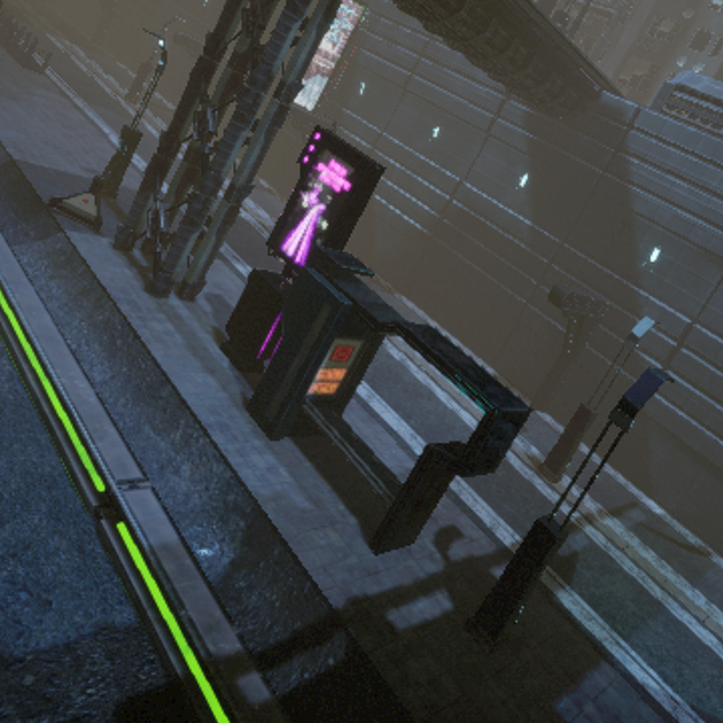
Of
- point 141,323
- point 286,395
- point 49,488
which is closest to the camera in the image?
point 49,488

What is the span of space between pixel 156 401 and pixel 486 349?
15.2 meters

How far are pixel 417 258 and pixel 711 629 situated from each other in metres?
18.7

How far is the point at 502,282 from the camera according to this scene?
26.3 meters

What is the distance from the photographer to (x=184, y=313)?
1804 centimetres

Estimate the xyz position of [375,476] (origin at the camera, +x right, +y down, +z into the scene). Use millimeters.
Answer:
(372, 2136, 13195)

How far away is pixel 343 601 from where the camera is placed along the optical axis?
11526 mm

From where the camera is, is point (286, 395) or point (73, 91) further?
point (73, 91)

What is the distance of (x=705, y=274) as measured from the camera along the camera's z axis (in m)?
20.5

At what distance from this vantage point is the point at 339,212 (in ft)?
48.5

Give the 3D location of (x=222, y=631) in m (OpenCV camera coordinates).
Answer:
(-1.88, 3.78, 10.56)

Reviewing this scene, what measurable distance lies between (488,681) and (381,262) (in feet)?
72.5

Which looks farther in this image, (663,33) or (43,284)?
(663,33)

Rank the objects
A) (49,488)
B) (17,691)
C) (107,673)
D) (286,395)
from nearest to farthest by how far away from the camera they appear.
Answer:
1. (17,691)
2. (107,673)
3. (49,488)
4. (286,395)

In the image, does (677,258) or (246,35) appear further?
(677,258)

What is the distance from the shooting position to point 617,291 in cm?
2254

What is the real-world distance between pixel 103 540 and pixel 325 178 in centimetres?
851

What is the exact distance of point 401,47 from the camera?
101 ft

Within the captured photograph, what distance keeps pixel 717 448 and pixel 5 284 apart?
20508 millimetres

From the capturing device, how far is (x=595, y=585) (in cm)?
1538

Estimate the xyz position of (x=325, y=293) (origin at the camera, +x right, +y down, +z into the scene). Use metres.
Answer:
(-0.69, -1.51, 13.78)

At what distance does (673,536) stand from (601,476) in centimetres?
285

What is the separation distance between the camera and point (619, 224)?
22729mm
